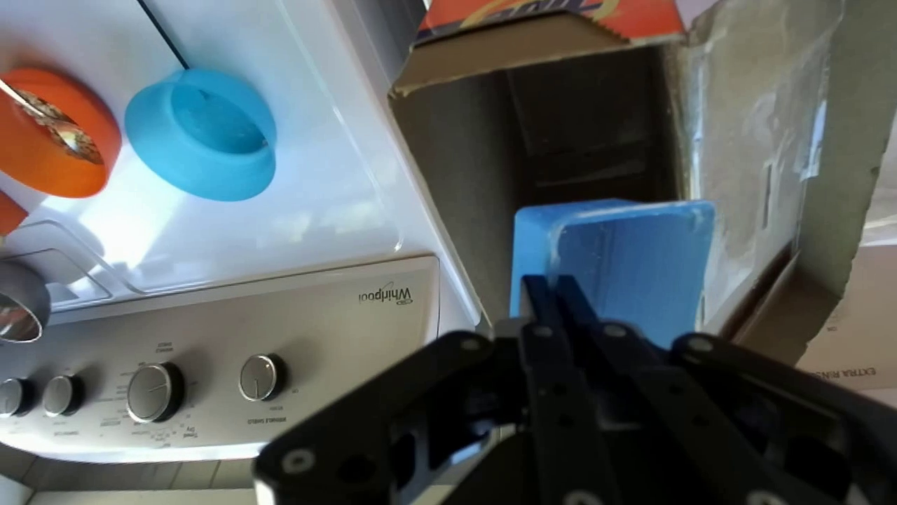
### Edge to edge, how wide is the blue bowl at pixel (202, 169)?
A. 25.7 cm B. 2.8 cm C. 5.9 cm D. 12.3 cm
D

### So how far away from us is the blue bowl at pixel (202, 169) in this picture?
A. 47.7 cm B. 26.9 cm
A

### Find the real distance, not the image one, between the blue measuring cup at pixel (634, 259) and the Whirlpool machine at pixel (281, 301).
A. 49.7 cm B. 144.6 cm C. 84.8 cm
A

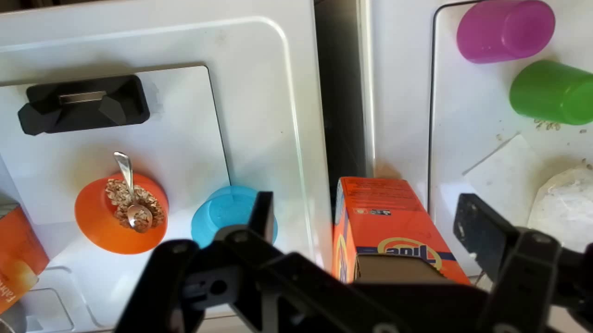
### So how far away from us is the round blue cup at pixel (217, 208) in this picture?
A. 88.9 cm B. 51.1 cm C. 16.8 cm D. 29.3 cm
B

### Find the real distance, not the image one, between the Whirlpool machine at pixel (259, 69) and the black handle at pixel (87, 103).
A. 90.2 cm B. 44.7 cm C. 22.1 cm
C

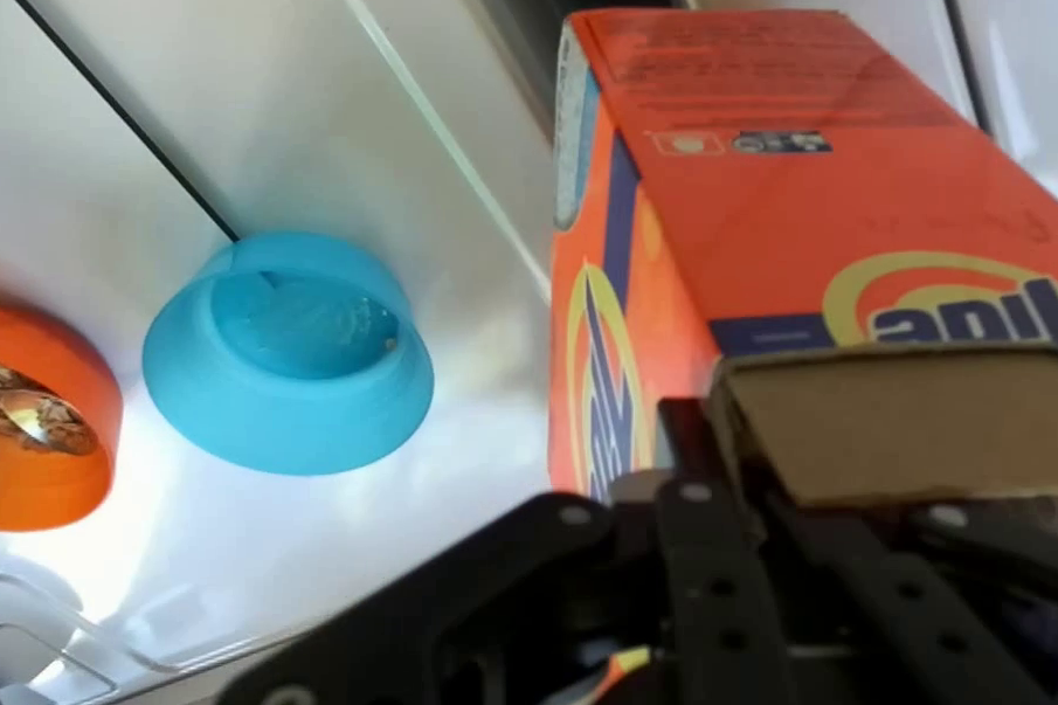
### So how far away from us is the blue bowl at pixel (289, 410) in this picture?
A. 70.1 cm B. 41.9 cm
B

